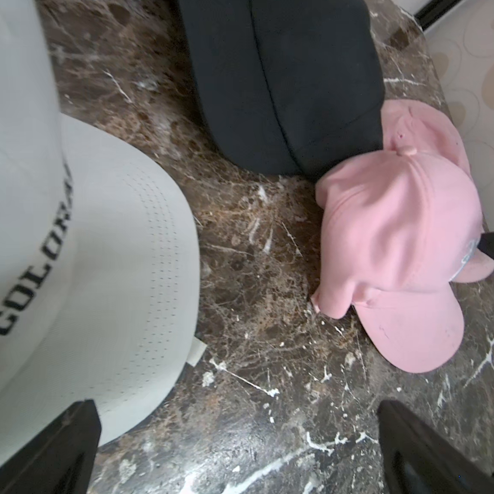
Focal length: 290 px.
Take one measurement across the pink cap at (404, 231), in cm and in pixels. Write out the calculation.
Physical span ≈ 29.2 cm
Opposite edges: (399, 367), (410, 102)
Span in pixels = sqrt((410 - 399)^2 + (367 - 102)^2) = 265 px
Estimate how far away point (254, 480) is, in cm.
19.4
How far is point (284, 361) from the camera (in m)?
0.228
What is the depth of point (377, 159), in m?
0.237
